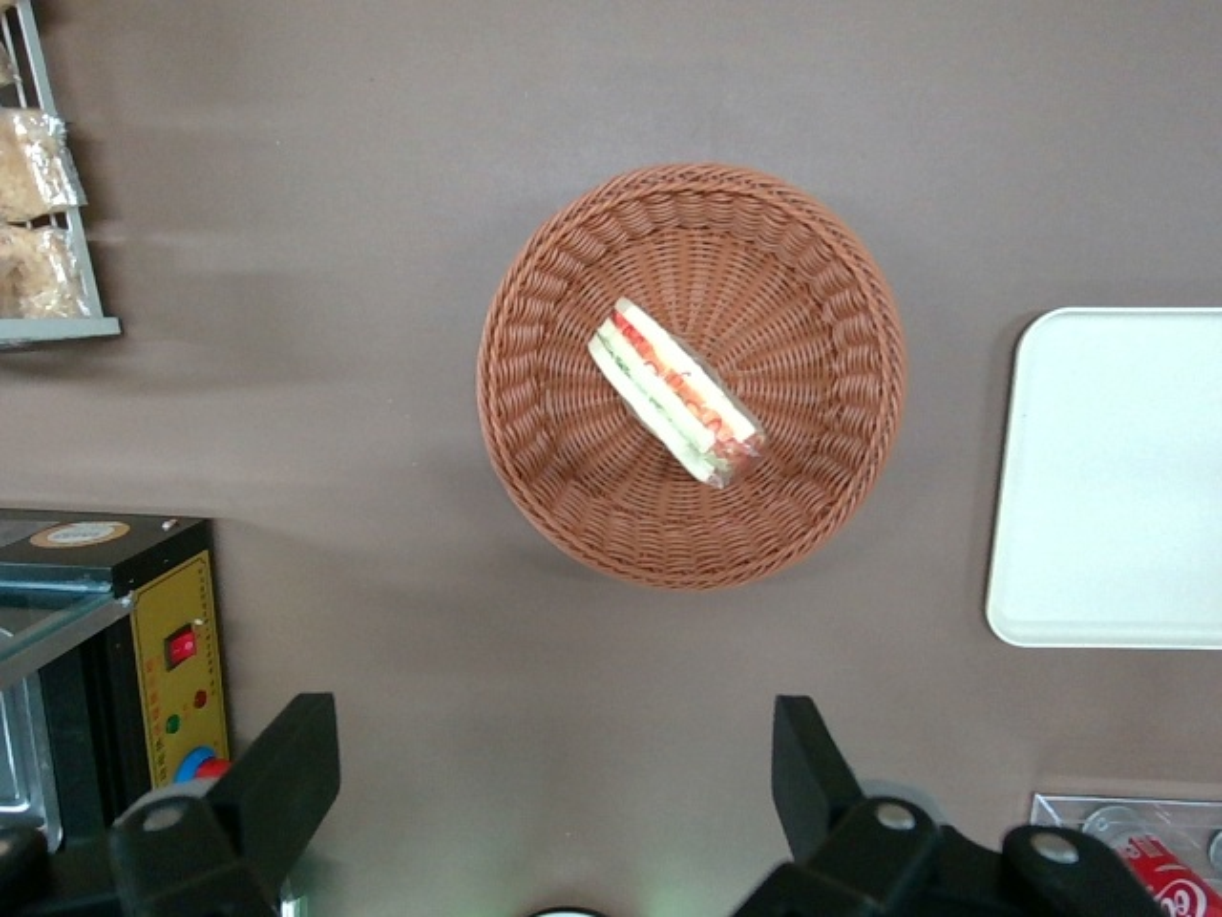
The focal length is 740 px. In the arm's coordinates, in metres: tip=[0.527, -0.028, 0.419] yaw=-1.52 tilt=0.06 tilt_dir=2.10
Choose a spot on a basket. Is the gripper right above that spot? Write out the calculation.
Basket: pixel (739, 262)
Where the gripper would land: (624, 434)
Error right in the image ≈ 0.083 m
Error up in the image ≈ 0.125 m
Image right, in the arm's axes = (cos(yaw), sin(yaw)) = (cos(-1.52), sin(-1.52)) = (0.051, -0.999)
Image up, in the arm's axes = (-sin(yaw), cos(yaw)) = (0.999, 0.051)
Move = error right × image right + error up × image up = 0.083 × (0.051, -0.999) + 0.125 × (0.999, 0.051) = (0.129, -0.077) m
Target = tip + move = (0.527, -0.028) + (0.129, -0.077) = (0.656, -0.105) m
Distance to move = √(0.129² + (-0.077)²) = 0.150 m
Lined up (within 0.02 m)? 0.150 ≥ 0.02, so no
